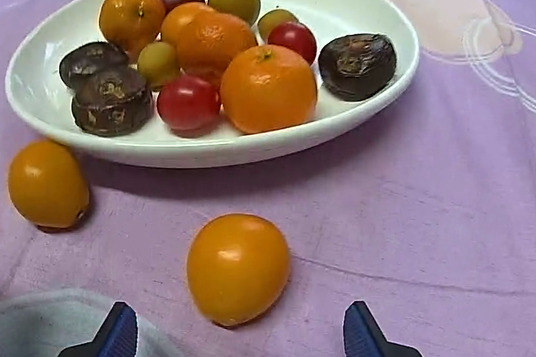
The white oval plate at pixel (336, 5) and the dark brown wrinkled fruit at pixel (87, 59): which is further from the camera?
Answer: white oval plate
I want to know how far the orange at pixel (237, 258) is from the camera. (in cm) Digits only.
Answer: 13.0
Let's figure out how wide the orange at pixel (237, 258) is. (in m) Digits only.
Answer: 0.035
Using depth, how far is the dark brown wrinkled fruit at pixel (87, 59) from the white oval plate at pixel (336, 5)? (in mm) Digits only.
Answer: 184
